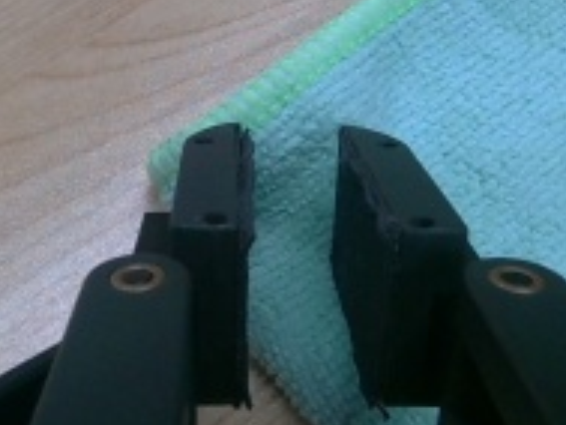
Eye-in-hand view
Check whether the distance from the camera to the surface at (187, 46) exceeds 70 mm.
Yep
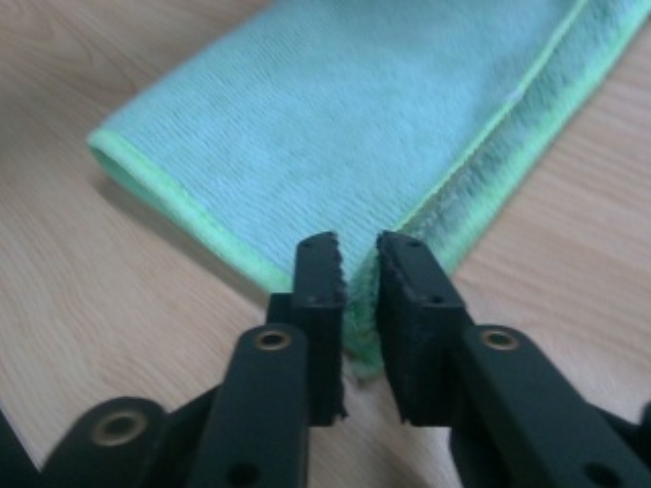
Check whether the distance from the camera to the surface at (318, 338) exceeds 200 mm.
Nope
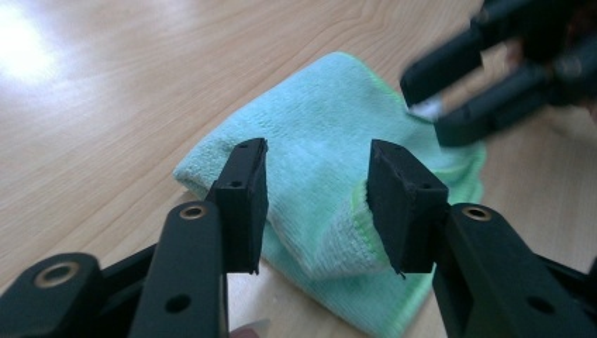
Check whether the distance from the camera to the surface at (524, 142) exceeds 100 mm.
Yep
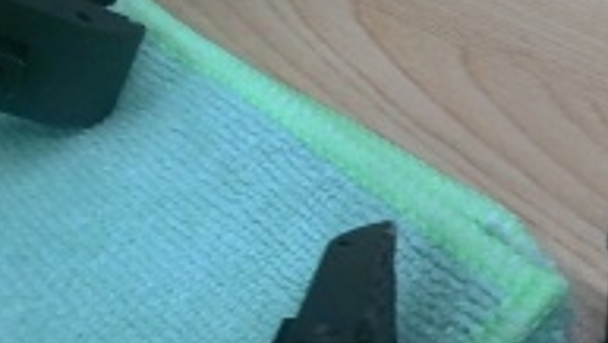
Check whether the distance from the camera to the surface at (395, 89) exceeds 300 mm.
Nope
